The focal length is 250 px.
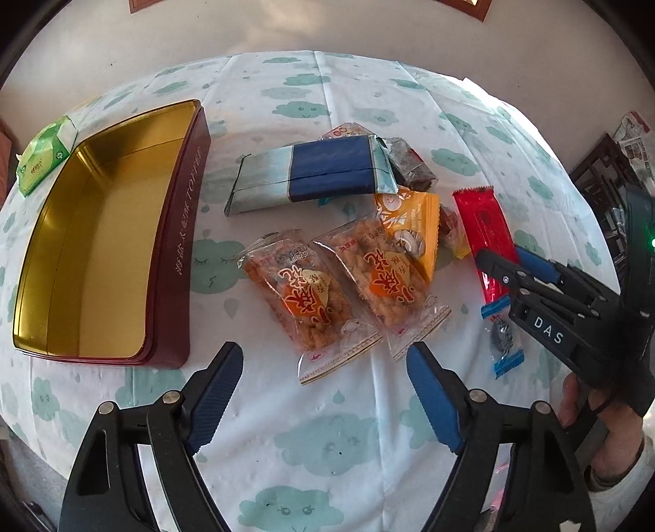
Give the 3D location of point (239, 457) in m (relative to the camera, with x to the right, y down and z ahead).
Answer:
(-0.054, 0.112, 0.122)

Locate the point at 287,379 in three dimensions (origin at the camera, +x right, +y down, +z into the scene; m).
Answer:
(-0.024, 0.062, 0.145)

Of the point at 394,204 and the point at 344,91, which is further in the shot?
the point at 344,91

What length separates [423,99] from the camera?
30.5cm

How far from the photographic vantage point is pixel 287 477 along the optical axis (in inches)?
4.73

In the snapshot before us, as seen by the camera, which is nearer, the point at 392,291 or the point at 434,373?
the point at 434,373

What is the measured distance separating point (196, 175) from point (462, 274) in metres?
0.24

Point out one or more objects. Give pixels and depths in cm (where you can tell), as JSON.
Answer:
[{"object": "blue-grey packet", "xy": [310, 175], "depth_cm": 16.3}, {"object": "orange packet", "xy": [414, 228], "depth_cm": 15.3}, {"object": "maroon toffee tin", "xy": [172, 262], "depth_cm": 13.1}, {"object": "green tissue pack", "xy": [44, 160]}, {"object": "red packet", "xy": [486, 233], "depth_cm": 16.9}]

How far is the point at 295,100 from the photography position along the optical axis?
26.0cm

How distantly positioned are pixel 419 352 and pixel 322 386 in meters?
0.07

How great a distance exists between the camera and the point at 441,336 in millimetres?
166

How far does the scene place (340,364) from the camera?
151 millimetres

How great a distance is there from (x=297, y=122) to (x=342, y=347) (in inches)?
9.31

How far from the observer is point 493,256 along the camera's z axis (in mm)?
155

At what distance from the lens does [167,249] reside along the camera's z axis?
126mm

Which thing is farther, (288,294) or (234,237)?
(234,237)

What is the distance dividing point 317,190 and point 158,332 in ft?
0.43

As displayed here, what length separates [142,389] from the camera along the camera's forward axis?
0.13m
